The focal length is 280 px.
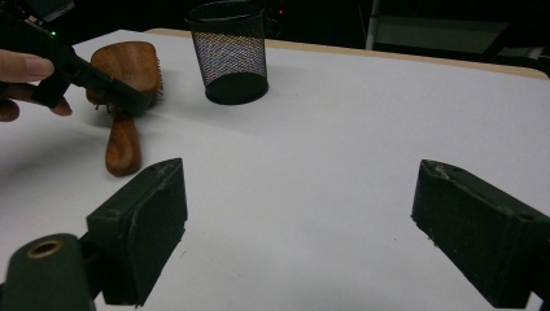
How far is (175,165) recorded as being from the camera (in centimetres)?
8.7

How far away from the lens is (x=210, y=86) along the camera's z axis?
33.6cm

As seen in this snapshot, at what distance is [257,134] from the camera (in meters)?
0.290

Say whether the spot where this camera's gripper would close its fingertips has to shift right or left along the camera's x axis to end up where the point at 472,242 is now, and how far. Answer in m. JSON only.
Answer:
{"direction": "right", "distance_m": 0.043}

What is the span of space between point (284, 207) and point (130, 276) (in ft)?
0.512

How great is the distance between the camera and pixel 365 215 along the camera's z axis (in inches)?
8.01

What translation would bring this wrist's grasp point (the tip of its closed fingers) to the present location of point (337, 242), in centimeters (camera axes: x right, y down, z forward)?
(3.3, 5.2, 7.5)

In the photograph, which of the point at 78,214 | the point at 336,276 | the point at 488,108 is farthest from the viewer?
the point at 488,108

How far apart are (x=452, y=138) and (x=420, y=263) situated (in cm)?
14.8

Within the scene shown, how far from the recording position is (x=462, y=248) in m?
0.076

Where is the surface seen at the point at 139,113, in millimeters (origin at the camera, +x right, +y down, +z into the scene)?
(-137, -42, 286)

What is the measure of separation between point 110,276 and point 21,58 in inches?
8.82

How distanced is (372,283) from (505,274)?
113mm

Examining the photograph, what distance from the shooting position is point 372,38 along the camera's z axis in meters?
1.576

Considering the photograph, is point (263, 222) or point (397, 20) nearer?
point (263, 222)

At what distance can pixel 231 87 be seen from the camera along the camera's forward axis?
1.076ft

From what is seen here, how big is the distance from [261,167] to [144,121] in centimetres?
16.4

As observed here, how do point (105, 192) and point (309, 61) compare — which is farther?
point (309, 61)

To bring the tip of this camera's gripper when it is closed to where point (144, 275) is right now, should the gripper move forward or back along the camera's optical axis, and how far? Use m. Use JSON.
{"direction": "back", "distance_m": 0.044}

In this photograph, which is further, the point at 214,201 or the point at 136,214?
the point at 214,201

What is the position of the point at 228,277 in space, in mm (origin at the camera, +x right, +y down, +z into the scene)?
(-28, 76, 173)

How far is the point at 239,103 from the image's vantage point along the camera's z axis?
0.341m

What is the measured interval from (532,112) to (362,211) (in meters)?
0.237

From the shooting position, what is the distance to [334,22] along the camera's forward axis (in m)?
1.905

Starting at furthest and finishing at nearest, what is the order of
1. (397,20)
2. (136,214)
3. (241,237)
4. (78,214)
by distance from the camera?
(397,20), (78,214), (241,237), (136,214)

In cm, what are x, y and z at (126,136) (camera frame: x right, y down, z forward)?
(-14.3, -1.8, 27.2)

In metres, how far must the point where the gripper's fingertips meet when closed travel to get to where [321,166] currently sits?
0.138
